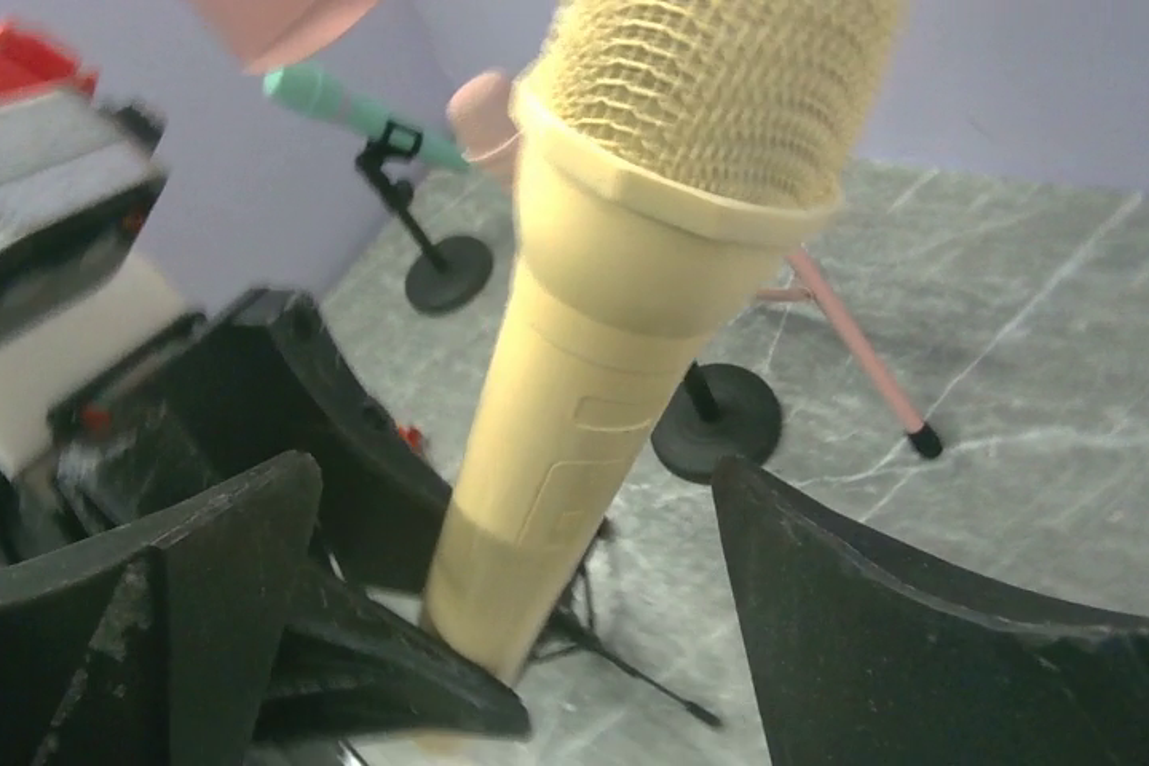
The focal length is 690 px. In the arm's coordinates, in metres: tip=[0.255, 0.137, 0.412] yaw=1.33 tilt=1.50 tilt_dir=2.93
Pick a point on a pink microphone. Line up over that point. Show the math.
Pink microphone: pixel (477, 107)
Going straight down, the gripper lands at: (512, 466)
Gap right in the image ≈ -0.065 m
Gap up in the image ≈ 0.272 m
Image right, in the arm's axes = (cos(yaw), sin(yaw)) = (cos(1.33), sin(1.33)) = (0.238, 0.971)
Image up, in the arm's axes = (-sin(yaw), cos(yaw)) = (-0.971, 0.238)
Move = gap right · image right + gap up · image up = -0.065 · (0.238, 0.971) + 0.272 · (-0.971, 0.238) = (-0.280, 0.002) m
Goal = tip + move = (0.255, 0.137) + (-0.280, 0.002) = (-0.025, 0.139) m
Distance to move = √((-0.280)² + 0.002²) = 0.280 m
Already lined up (within 0.02 m)? 0.280 ≥ 0.02, so no
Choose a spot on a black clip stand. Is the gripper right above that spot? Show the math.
Black clip stand: pixel (722, 422)
Going straight down, the gripper lands at: (512, 466)
Gap right in the image ≈ -0.012 m (as if seen from straight overhead; perspective puts the point's pixel right of the landing spot)
Gap up in the image ≈ 0.234 m
Image right, in the arm's axes = (cos(yaw), sin(yaw)) = (cos(1.33), sin(1.33)) = (0.238, 0.971)
Image up, in the arm's axes = (-sin(yaw), cos(yaw)) = (-0.971, 0.238)
Move = gap right · image right + gap up · image up = -0.012 · (0.238, 0.971) + 0.234 · (-0.971, 0.238) = (-0.230, 0.044) m
Goal = tip + move = (0.255, 0.137) + (-0.230, 0.044) = (0.025, 0.181) m
Distance to move = √((-0.230)² + 0.044²) = 0.234 m
Lined up (within 0.02 m)? 0.234 ≥ 0.02, so no
